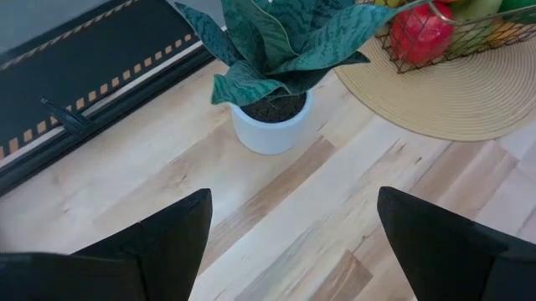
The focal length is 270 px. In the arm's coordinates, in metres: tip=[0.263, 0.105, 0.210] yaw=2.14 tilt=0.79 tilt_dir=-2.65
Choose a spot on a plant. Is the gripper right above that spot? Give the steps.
Plant: pixel (272, 50)
Where the gripper would land: (266, 251)
Error right in the picture ~ -0.004 m
Error up in the picture ~ 0.143 m
Picture right, in the arm's axes = (cos(yaw), sin(yaw)) = (cos(2.14), sin(2.14)) = (-0.539, 0.842)
Picture up, in the arm's axes = (-sin(yaw), cos(yaw)) = (-0.842, -0.539)
Move = error right * picture right + error up * picture up = -0.004 * (-0.539, 0.842) + 0.143 * (-0.842, -0.539) = (-0.118, -0.080) m
New position = tip + move = (0.263, 0.105) + (-0.118, -0.080) = (0.145, 0.025) m
Length of the move = sqrt((-0.118)**2 + (-0.080)**2) = 0.143 m
Lined up (within 0.02 m)? 0.143 >= 0.02, so no
